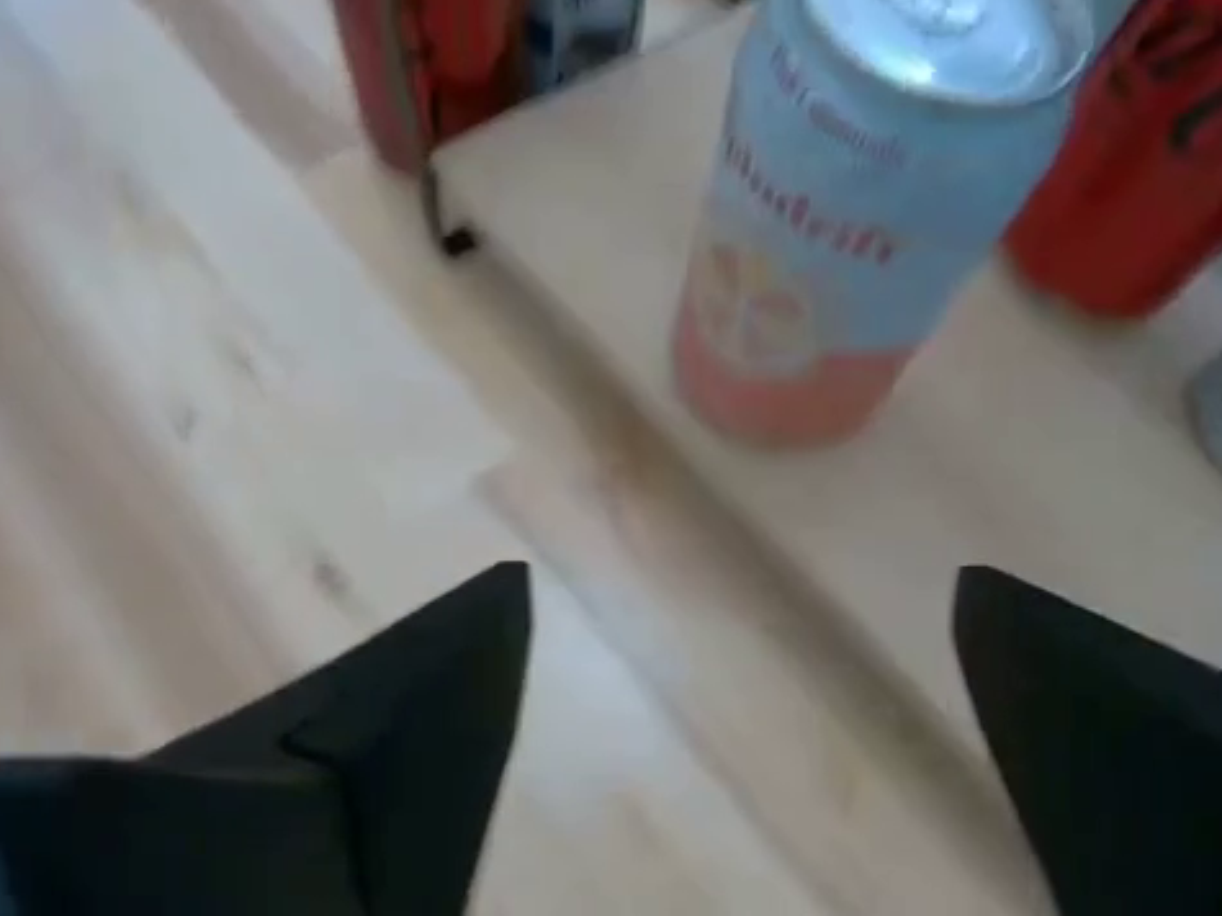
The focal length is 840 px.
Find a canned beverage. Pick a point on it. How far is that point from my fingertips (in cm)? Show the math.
Where the fingertips would meet: at (751, 601), depth: about 10.9 cm
Canned beverage: at (896, 104), depth: about 14.3 cm
Forward = object depth - fingertip depth = 14.3 - 10.9 = 3.4 cm
Right of the fingertips: about 2.8 cm
Down from the fingertips: about -7.9 cm
Total distance = sqrt(forward^2 + right^2 + down^2) = sqrt(3.4^2 + 2.8^2 + (-7.9)^2) = 9.0 cm
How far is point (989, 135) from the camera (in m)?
0.145
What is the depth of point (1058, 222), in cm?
25.4
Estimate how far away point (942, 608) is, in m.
0.231
